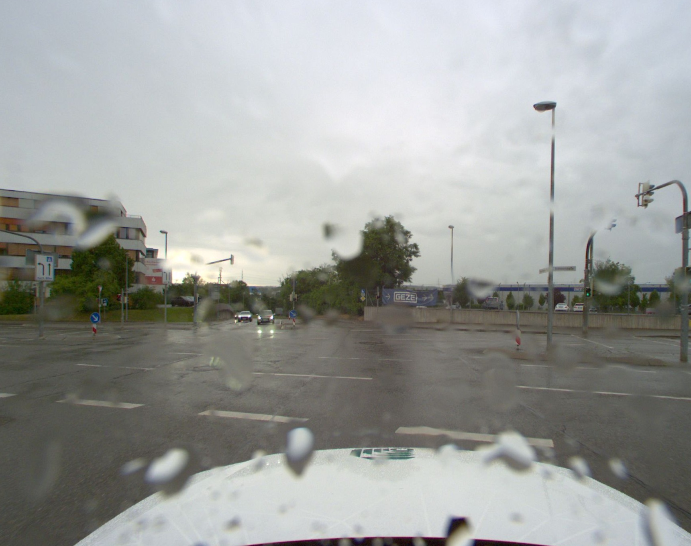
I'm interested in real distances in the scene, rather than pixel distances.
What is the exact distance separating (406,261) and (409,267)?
2.65 meters

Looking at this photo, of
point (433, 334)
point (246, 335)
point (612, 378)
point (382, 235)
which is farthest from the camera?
point (382, 235)

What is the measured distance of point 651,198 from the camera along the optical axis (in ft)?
46.8

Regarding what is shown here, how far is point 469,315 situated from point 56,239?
5597cm

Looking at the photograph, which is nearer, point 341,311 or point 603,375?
point 603,375

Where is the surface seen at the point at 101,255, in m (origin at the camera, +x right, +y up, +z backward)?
(-30.06, 1.92, -51.47)

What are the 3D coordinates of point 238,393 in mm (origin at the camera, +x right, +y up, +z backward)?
(-1901, -2172, -7119)

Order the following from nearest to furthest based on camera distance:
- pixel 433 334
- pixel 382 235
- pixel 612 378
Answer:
1. pixel 612 378
2. pixel 433 334
3. pixel 382 235

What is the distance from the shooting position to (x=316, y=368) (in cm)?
969

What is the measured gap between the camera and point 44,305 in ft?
183

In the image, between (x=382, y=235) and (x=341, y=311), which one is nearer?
(x=382, y=235)

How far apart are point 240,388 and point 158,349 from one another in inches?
381

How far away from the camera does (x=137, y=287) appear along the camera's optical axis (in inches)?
2356

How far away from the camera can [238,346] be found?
16.4 metres

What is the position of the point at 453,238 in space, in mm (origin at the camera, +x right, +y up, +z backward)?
(9053, 2784, -31875)

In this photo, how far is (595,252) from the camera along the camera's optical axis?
2221cm

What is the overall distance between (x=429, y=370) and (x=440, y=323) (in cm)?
2189

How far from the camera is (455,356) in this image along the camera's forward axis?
1137 centimetres

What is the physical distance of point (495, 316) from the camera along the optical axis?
93.4ft

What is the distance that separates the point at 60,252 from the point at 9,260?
543cm

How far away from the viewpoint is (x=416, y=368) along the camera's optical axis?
9273mm

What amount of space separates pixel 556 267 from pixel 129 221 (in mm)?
61404

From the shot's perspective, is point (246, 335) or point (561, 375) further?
point (246, 335)
